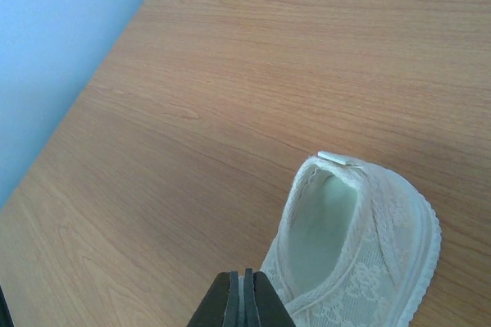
To get the sole centred in the shot as soon as possible, should the camera turn right or left? Answer: right
If the sole were moved to the opposite side of the gripper, would it then be to the left of the gripper from the camera's view? Answer: yes
Which word, left or right, makes 'the sneaker is not to the ___ of the gripper' false from the camera's view? Answer: right
Which way must the camera pan, left or right, for the sneaker to leave the frame without ever passing the middle? Answer: left
